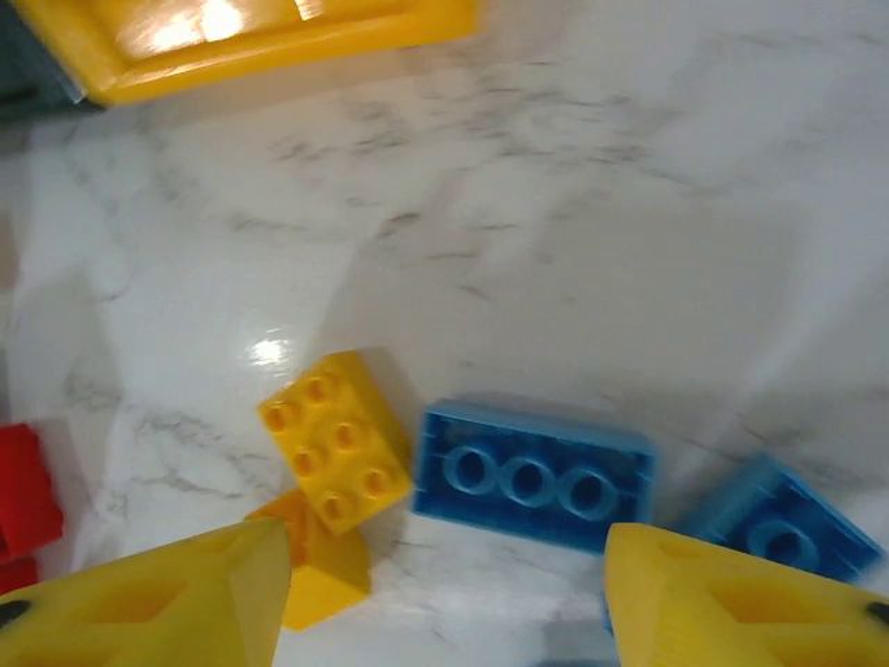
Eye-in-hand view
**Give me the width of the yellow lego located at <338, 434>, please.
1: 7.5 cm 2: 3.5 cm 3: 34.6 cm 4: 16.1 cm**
2: 3.5 cm

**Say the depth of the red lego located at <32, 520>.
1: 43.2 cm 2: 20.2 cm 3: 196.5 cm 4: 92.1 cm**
2: 20.2 cm

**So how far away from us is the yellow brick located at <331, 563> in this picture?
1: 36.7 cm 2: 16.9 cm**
2: 16.9 cm

